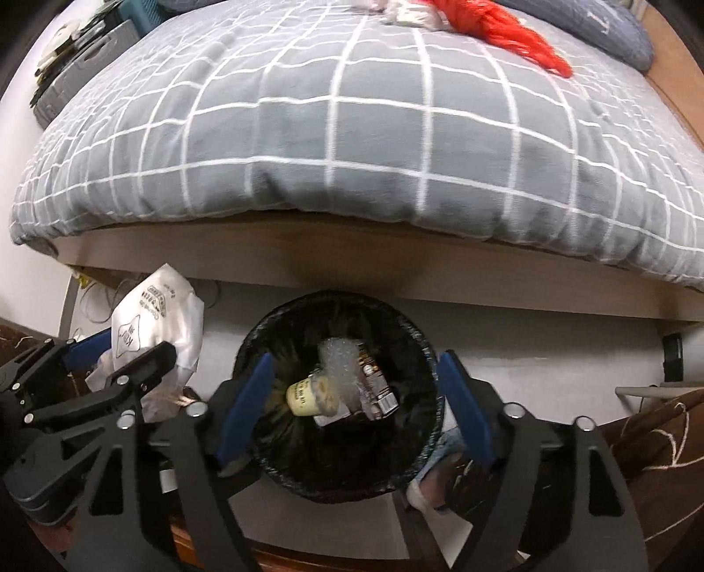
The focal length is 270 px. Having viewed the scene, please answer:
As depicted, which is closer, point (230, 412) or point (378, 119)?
point (230, 412)

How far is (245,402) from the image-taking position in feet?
0.277

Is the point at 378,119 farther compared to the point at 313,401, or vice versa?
the point at 313,401

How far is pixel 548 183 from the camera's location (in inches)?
4.70

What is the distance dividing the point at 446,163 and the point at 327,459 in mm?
393

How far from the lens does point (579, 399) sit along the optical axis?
0.515m

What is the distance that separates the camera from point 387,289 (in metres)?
0.330

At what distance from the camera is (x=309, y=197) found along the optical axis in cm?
13.9

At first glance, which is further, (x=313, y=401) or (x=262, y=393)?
(x=313, y=401)

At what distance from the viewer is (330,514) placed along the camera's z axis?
0.463m

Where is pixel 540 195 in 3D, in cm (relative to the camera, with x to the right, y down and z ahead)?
(10.4, -5.2, 12.3)

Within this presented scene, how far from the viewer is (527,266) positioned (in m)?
0.223

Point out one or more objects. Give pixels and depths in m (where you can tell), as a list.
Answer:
- red plastic bag [506, 31]
- dark carton [373, 383]: 0.471 m
- packet [154, 307]: 0.129 m
- small yellowish bottle [307, 398]: 0.443 m

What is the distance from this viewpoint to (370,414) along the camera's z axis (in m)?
0.462

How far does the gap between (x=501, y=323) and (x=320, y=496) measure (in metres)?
0.546

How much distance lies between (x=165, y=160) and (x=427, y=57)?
0.579ft

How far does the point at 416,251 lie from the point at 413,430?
25.6 centimetres

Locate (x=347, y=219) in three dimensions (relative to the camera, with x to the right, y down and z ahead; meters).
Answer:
(-0.008, -0.048, 0.193)
